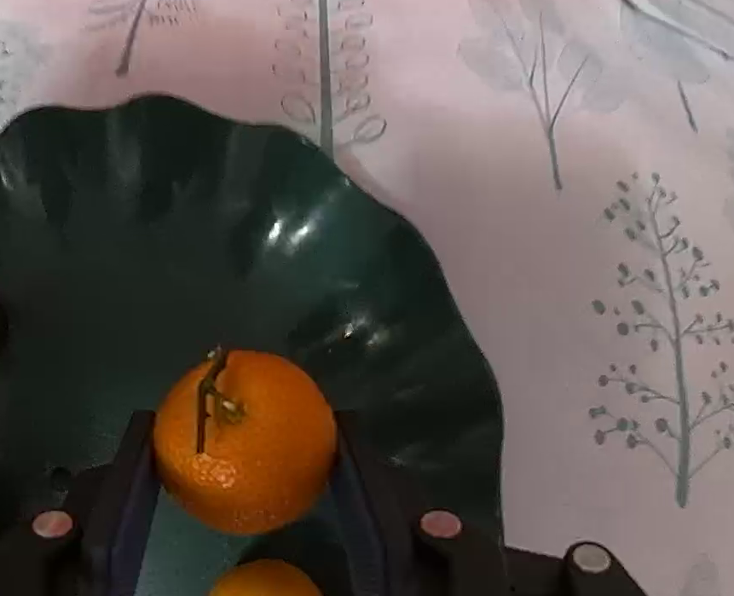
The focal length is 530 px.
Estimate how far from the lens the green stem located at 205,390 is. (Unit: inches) 3.8 in
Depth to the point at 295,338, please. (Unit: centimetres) 15.1 cm
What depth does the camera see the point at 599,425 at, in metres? 0.165 m
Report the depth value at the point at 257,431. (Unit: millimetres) 97 mm
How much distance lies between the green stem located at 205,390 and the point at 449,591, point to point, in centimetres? 5.9 cm
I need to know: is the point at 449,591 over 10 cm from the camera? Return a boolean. false
